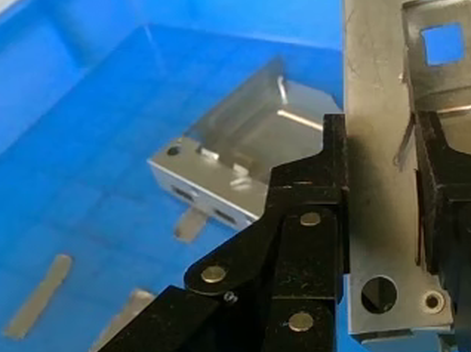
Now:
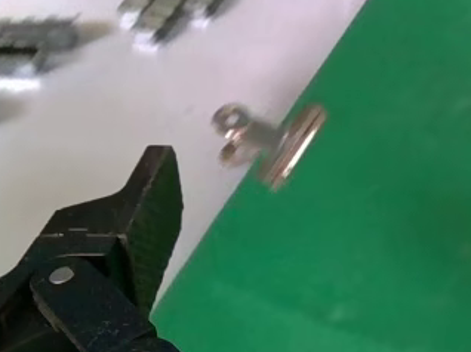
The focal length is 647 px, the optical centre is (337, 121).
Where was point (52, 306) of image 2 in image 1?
on the gripper
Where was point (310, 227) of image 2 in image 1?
out of view
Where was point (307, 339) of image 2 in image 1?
out of view
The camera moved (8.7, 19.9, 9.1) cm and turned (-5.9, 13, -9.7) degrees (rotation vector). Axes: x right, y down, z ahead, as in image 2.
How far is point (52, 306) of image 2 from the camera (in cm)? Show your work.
Same point in image 1: it moves with the camera, so can't triangulate
Depth by eye ≈ 10.0 cm
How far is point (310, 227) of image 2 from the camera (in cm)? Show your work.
Same point in image 1: out of view, so can't triangulate
Depth by eye ≈ 35.5 cm
